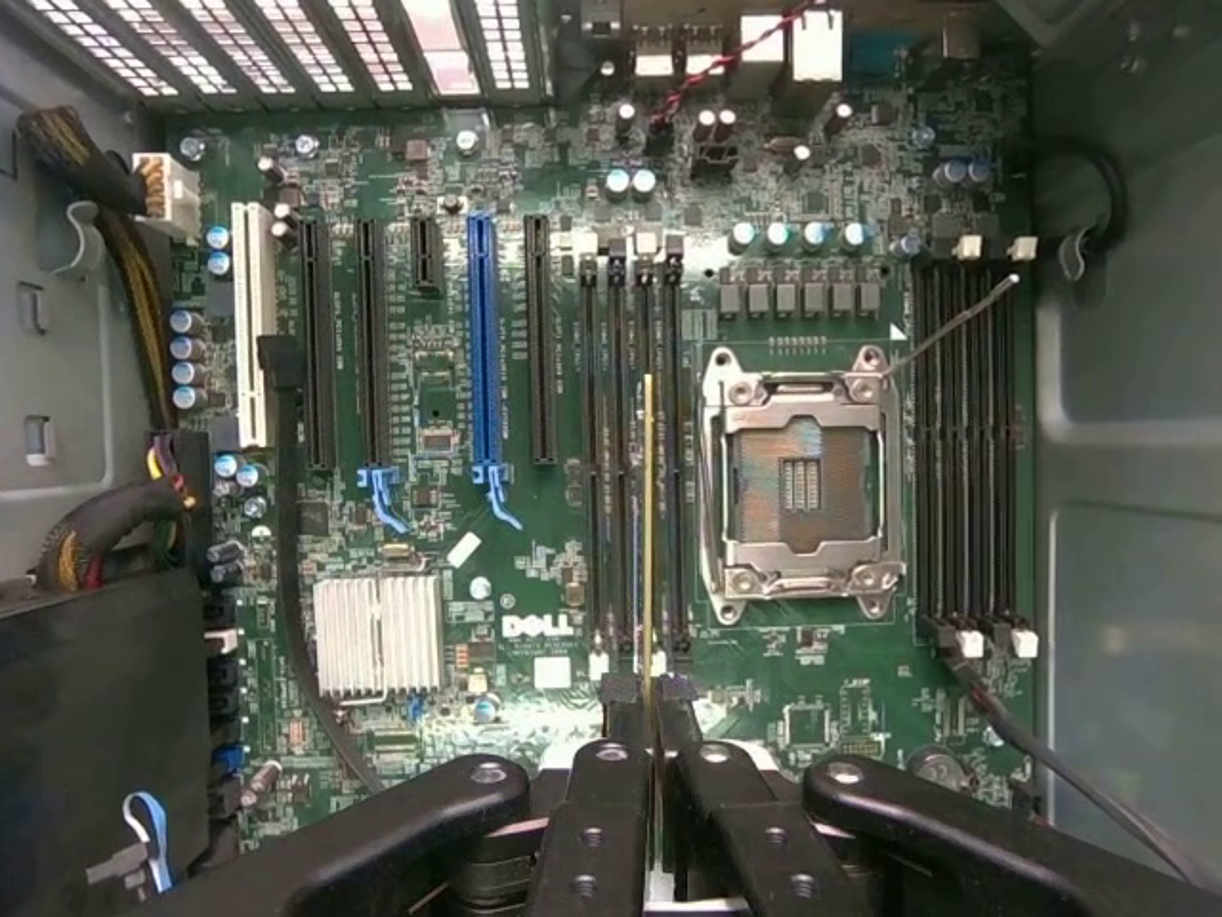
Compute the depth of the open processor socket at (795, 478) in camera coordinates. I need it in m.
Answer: about 0.282 m
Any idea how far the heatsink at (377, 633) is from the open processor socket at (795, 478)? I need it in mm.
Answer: about 165 mm
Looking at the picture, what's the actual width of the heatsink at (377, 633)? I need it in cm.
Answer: about 4.4 cm
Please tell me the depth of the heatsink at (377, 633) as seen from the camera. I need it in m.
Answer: about 0.276 m
